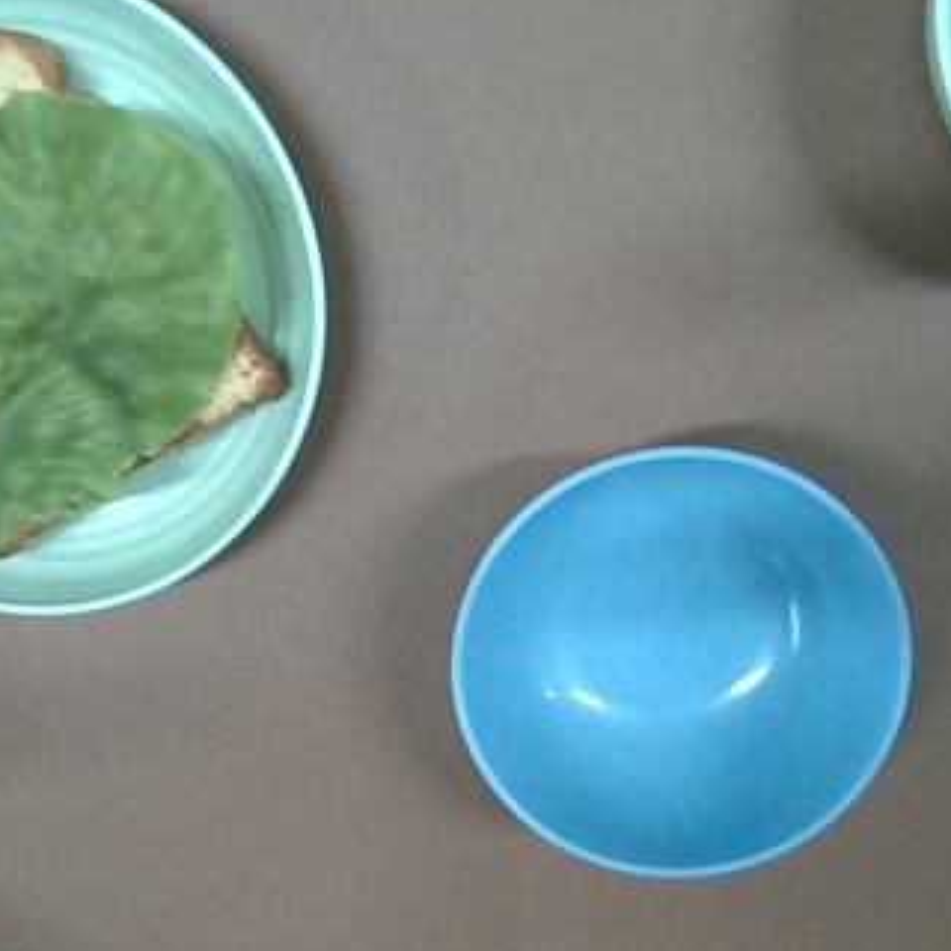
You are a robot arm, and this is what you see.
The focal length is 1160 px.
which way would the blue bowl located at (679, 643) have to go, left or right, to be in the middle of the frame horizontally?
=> left
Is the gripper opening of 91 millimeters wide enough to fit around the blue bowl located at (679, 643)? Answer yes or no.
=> No
